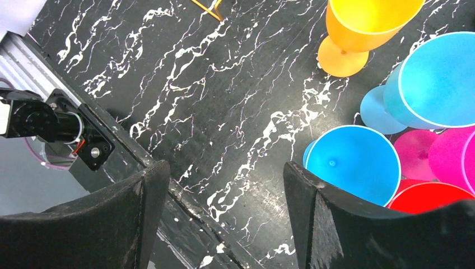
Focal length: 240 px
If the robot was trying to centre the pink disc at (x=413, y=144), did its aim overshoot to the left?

Yes.

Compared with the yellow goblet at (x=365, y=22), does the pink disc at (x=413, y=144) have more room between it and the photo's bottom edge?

No.

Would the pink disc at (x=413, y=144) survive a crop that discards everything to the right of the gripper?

No.

